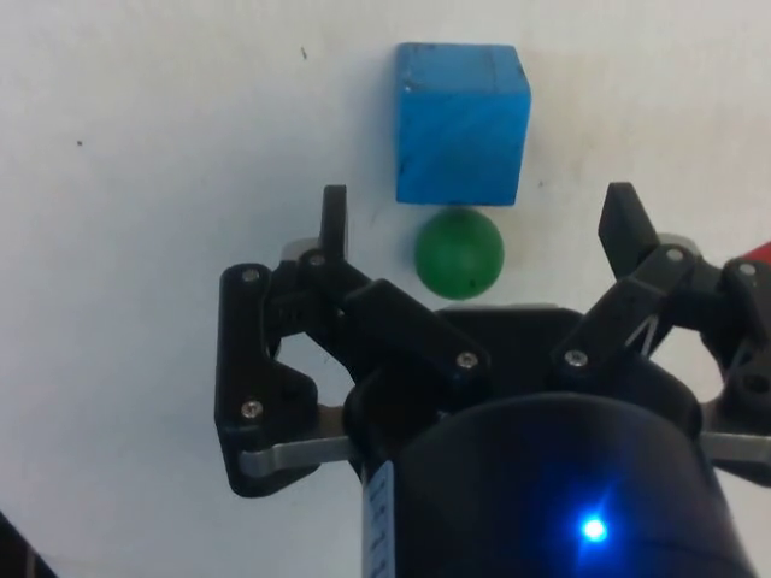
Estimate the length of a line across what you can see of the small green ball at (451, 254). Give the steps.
True size ~ 4.2 cm
Edge pixels: (413, 254), (504, 254)
Apparent size = 504 - 413 = 91 px
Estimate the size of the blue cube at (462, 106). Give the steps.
True size ~ 6.6 cm
Edge pixels: (460, 203), (464, 45)
Apparent size = sqrt((464 - 460)**2 + (203 - 45)**2) = 158 px
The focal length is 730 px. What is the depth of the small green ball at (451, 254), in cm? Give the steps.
Distance from the camera = focal length * true size / apparent size = 730 * 4.2 / 91 = 33.7 cm
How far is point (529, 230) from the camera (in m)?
0.37
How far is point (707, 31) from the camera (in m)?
0.31
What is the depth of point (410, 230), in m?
0.37
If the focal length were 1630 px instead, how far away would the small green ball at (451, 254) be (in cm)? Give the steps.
Distance from the camera = focal length * true size / apparent size = 1630 * 4.2 / 91 = 75.2 cm
